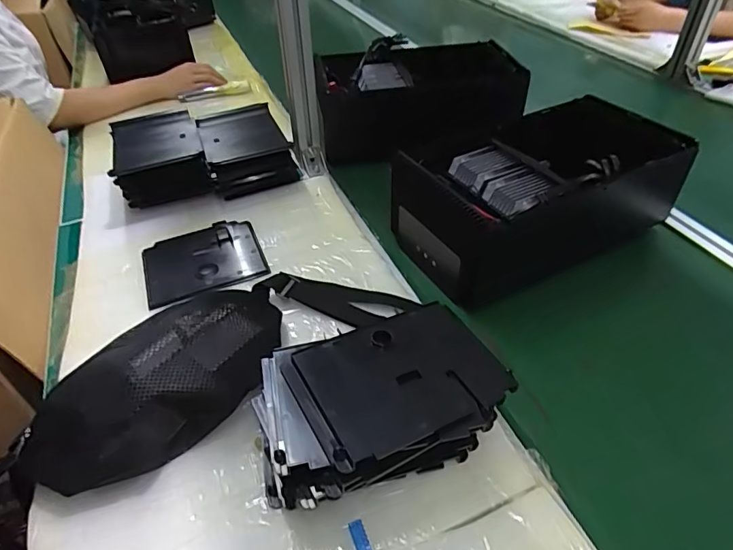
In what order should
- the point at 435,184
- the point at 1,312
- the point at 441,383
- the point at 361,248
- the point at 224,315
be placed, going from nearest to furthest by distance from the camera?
the point at 441,383 → the point at 224,315 → the point at 435,184 → the point at 361,248 → the point at 1,312

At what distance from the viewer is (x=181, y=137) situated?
2.596 ft

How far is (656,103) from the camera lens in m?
1.126

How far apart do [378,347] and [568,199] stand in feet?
0.951

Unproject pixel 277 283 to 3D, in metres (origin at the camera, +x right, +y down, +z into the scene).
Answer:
(-0.111, 0.011, 0.618)

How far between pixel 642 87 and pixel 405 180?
83.9 centimetres

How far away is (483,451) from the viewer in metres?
0.460

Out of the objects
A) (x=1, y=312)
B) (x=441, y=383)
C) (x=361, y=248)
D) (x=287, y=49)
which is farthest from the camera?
(x=1, y=312)

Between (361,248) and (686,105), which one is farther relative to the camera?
(686,105)

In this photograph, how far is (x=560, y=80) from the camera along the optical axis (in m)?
1.301

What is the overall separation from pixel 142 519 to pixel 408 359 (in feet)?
0.899

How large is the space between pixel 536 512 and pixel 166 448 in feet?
1.090

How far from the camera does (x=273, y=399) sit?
0.438 m

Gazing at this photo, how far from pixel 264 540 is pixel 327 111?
0.644 metres

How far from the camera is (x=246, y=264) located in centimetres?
67.2

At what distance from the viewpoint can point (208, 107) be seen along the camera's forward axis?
1149mm

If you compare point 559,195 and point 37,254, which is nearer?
point 559,195

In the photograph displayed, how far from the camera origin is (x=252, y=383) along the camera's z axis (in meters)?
0.481

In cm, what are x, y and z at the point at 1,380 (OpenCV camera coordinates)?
(-41.3, 12.0, 55.9)

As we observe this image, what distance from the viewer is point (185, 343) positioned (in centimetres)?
49.4

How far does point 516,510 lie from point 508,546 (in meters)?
0.031

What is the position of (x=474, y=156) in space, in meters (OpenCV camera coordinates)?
(0.147, -0.162, 0.675)

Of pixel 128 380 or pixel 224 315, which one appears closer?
pixel 128 380
